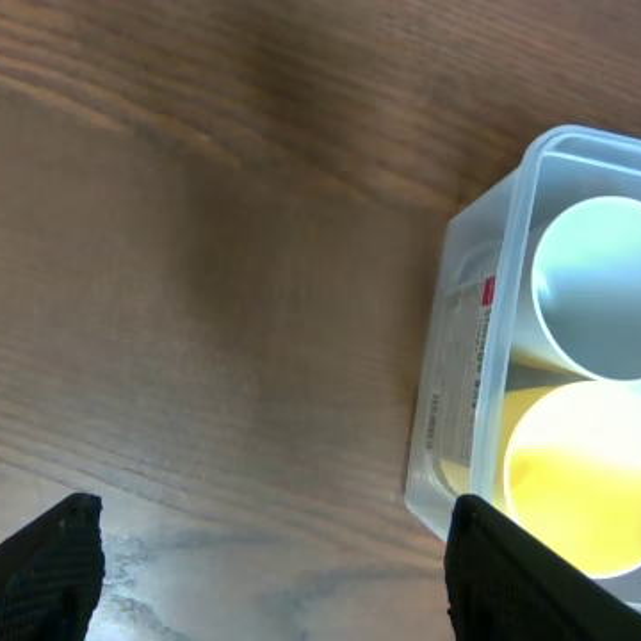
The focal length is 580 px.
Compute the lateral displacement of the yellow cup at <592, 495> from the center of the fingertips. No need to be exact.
Right by 5 inches.
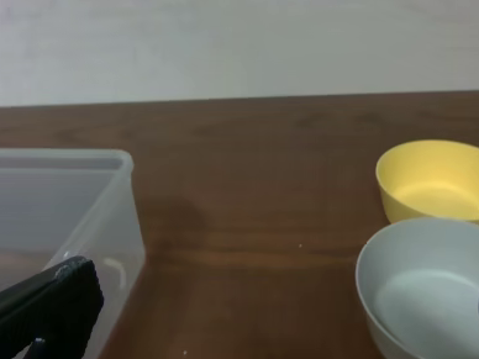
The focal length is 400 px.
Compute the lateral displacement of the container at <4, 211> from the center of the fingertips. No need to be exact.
Left by 9 inches.
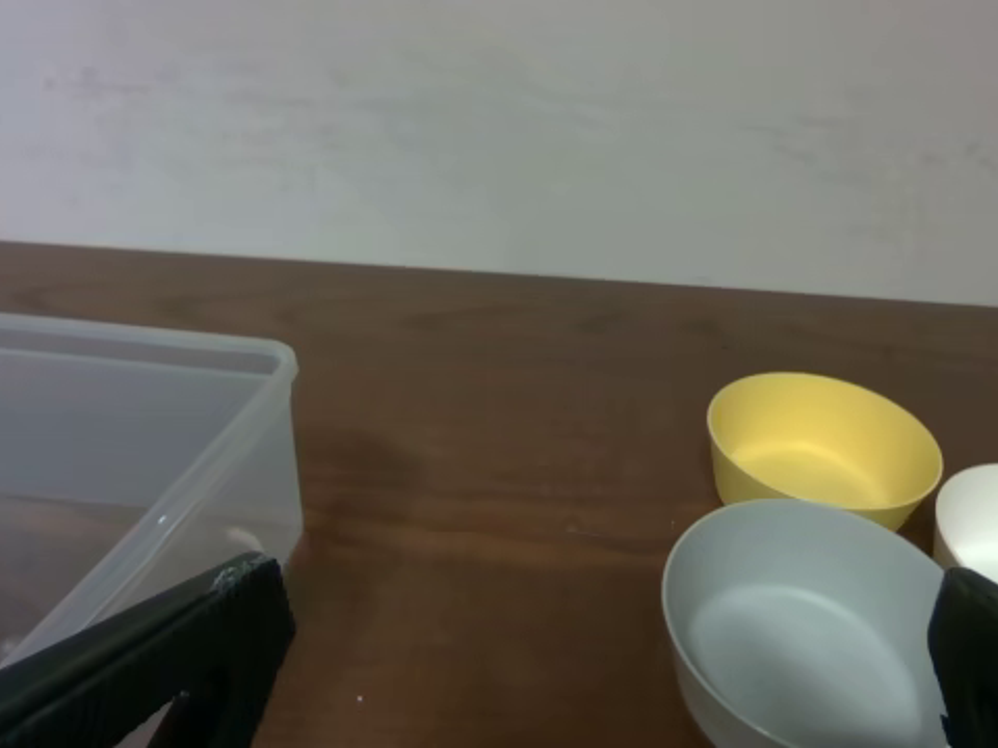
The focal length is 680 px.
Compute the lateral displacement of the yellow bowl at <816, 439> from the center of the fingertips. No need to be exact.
Right by 5 inches.
